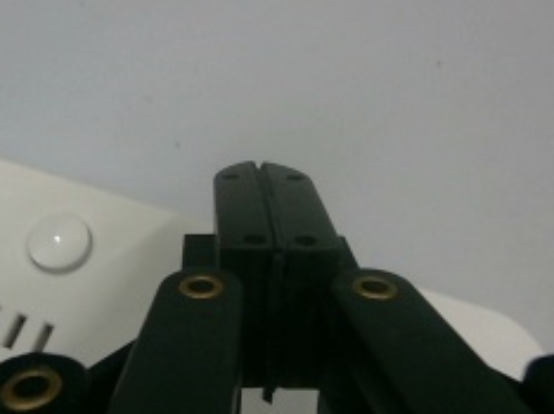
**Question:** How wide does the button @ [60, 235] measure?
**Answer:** Around 1.5 cm

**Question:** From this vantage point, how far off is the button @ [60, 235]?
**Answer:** Around 12.0 cm

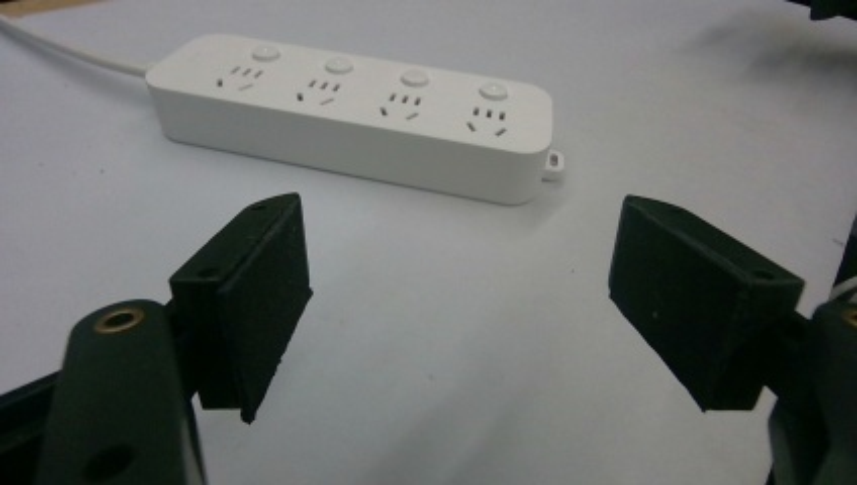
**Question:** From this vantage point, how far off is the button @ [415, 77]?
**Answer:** Around 23.0 cm

